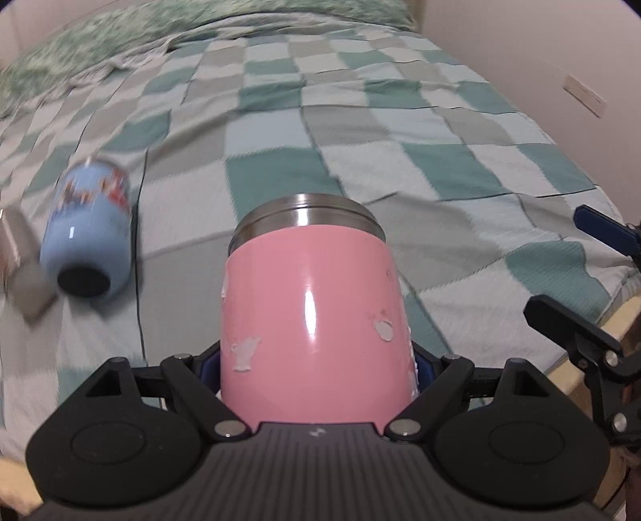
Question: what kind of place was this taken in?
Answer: it looks like a bedroom, with things on or over a bed.

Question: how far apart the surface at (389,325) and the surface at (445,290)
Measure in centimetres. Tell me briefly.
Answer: I'd say 14.6 cm.

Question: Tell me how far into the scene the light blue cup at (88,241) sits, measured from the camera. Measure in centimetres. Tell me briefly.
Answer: It's about 16.5 cm away.

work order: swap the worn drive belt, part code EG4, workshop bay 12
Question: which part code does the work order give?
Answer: the part code is EG4.

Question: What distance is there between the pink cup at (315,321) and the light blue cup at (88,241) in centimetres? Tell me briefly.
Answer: roughly 18.2 cm

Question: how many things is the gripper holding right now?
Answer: it's holding one thing.

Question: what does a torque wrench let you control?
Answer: how tightly a bolt is turned

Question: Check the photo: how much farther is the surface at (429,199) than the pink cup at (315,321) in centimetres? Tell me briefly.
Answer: That's about 19.1 cm.

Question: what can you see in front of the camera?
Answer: a pink cup, a light blue container, a silver metal container, a checked bedspread and black gripper parts

